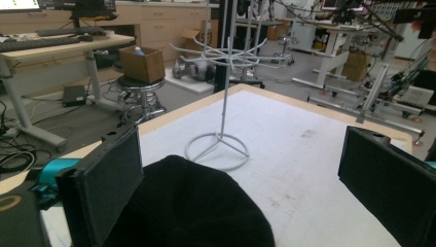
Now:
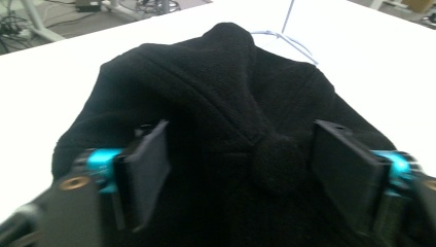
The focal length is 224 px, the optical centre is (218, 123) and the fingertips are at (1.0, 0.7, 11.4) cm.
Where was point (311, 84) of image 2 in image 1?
[218, 188]
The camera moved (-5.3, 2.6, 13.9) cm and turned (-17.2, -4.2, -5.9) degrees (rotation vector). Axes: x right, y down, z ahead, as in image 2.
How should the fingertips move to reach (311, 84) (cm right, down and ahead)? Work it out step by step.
In image 1: (218, 188)
Lens distortion: small
Without the rotation = (218, 188) rotated by (17.2, 4.2, 5.9) degrees = (231, 120)
Parallax in x = 231 − 311 = -80 px
Pixels from centre = 231 − 218 = 13 px
Depth = (focal length × move right − pixels from centre × move ahead) / parallax = (224 × (-5.3) − 13 × 13.9) / (-80) = (-1187.2 − 180.7) / (-80) = -1367.9 / (-80) = 17.1 cm
Right of the camera = (x − centre x) × depth / focal length = (311 − 218) × 17.1 / 224 = 7.1 cm
Down from the camera = (y − centre y) × depth / focal length = (84 − 123) × 17.1 / 224 = -3.0 cm
Offset = (right, down, depth) − fingertips = (7.1, -3.0, 17.1) − (1.0, 0.7, 11.4) = (6.1, -3.7, 5.7) cm
Between the fingers? no
